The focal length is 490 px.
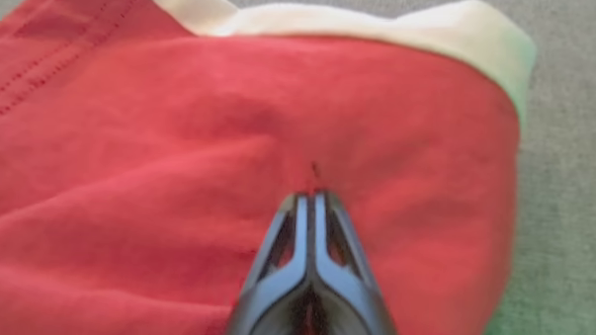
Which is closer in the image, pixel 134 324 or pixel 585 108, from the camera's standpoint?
pixel 134 324

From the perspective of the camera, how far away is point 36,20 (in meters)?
0.133

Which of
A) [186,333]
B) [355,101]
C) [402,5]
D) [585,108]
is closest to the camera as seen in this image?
[186,333]

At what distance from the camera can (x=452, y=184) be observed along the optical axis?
3.82 inches

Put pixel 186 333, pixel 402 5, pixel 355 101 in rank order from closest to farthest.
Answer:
pixel 186 333, pixel 355 101, pixel 402 5

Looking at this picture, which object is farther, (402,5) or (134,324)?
(402,5)

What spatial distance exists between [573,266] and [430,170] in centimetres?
4.3

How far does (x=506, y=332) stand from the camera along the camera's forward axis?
103 mm

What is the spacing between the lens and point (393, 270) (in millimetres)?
90

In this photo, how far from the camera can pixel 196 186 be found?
0.328ft

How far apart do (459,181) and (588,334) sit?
0.043 m

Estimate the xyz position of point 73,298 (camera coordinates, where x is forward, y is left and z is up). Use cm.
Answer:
(8.5, 3.9, -2.3)

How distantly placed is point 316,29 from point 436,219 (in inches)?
2.35

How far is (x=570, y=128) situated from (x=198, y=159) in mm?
101

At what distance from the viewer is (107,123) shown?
0.383 ft

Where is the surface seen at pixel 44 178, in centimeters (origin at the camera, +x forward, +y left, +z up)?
(10.7, 5.5, -0.2)

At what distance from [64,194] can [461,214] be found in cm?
7.9

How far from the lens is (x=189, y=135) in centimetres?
11.3

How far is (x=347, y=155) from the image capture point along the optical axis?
10.3 cm

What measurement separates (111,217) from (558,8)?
161mm

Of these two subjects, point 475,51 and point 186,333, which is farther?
point 475,51

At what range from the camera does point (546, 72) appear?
14.8cm

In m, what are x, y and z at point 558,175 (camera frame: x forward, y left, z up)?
(0.125, -0.067, -0.002)
